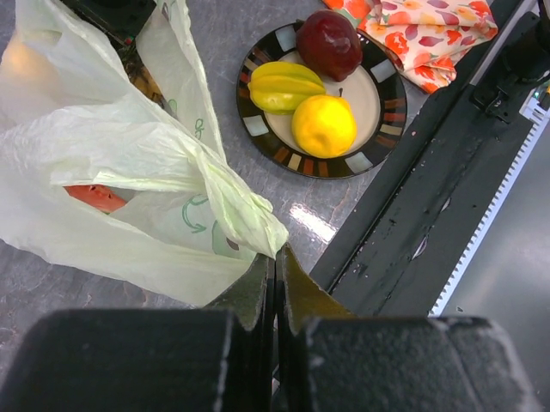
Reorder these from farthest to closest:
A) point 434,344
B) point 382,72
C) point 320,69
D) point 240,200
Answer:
point 382,72 > point 320,69 > point 240,200 > point 434,344

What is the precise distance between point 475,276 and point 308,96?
0.314 metres

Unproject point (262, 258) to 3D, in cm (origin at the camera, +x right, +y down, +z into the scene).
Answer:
(-0.6, 1.9, 12.4)

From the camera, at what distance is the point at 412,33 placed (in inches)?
18.00

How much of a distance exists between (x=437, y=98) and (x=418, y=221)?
19.3cm

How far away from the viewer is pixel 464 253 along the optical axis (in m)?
0.434

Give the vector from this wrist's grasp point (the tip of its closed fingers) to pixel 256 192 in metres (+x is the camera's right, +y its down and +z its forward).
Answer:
(-0.027, -0.037, 0.270)

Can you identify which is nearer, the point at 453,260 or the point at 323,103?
the point at 323,103

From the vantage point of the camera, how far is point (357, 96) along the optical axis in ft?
1.477

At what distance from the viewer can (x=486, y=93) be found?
1.590 ft

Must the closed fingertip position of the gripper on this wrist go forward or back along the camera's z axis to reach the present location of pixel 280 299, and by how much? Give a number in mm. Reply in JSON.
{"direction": "back", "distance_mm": 62}

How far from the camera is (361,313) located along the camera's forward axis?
402 millimetres

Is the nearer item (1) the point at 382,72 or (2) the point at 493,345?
(2) the point at 493,345

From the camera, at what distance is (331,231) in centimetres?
42.2

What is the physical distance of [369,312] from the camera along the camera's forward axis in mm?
404

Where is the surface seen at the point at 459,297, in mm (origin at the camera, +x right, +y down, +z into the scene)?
(227, 114, 423)

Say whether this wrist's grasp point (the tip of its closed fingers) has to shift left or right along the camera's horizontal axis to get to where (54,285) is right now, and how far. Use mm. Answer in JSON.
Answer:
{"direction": "left", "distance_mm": 248}

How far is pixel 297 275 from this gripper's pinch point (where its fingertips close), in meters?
0.045

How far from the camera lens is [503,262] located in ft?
1.447

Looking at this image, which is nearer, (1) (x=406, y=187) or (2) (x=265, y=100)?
(2) (x=265, y=100)

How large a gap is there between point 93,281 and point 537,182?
23.46 inches

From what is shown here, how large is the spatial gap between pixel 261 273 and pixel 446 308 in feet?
1.284

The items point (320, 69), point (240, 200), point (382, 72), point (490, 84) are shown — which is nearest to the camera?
point (240, 200)

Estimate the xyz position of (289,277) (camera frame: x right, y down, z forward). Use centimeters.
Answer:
(0.3, 2.2, 10.4)

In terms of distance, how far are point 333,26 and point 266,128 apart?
0.140 m

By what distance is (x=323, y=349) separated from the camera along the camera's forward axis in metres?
0.032

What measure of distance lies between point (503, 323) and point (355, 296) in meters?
0.198
